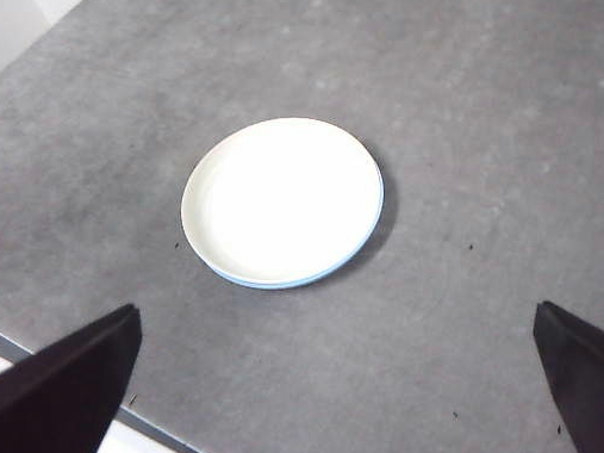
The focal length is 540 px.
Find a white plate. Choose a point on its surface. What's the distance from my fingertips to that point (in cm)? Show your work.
Where the fingertips would meet: pixel (341, 320), depth ~ 12.3 cm
White plate: pixel (284, 199), depth ~ 55.8 cm
Forward = object depth - fingertip depth = 55.8 - 12.3 = 43.5 cm
Right of the fingertips ~ -5.6 cm
Down from the fingertips ~ -2.1 cm
Total distance = sqrt(forward**2 + right**2 + down**2) = sqrt(43.5**2 + (-5.6)**2 + (-2.1)**2) = 43.9 cm
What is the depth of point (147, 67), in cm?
76.8
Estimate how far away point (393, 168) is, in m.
0.57
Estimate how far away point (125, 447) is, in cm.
44.6
